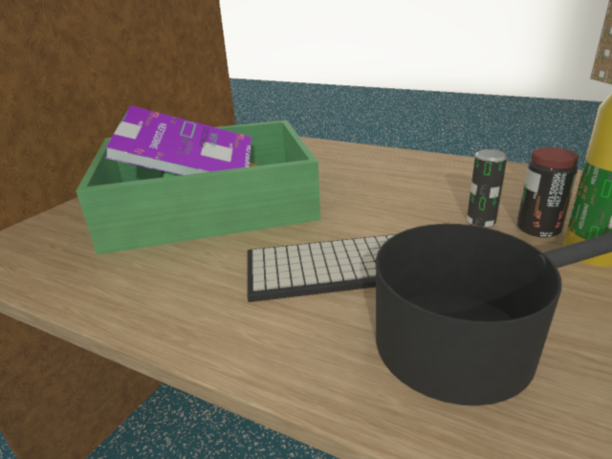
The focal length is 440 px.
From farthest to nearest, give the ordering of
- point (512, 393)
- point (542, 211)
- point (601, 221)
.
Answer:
point (542, 211) > point (601, 221) > point (512, 393)

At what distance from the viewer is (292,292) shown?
2.101 ft

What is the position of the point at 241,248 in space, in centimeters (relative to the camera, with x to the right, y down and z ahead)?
(-11.2, 3.3, 77.9)

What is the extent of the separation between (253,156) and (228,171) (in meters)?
0.303

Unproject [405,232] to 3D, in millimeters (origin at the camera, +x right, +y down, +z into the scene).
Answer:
(129, 4, 567)

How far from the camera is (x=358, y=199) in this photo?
0.931 metres

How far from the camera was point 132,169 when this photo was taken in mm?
1018

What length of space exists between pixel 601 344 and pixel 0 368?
107.6cm

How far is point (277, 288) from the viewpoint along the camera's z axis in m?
0.645

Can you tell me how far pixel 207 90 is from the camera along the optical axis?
4.310ft

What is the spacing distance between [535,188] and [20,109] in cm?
95.3

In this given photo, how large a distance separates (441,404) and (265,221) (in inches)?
18.51

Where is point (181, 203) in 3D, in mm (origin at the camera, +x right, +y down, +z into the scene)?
(-215, -45, 777)

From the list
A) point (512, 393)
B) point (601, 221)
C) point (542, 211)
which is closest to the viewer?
point (512, 393)

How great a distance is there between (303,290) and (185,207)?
27.9 centimetres

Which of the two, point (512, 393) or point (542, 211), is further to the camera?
point (542, 211)

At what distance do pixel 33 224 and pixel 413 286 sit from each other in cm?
75.1

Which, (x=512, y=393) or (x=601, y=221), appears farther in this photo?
(x=601, y=221)

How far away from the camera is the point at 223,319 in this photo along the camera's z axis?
612 millimetres

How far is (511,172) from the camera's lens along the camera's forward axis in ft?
3.341

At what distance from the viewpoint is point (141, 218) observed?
774 millimetres

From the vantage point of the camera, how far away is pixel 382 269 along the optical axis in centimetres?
54.9
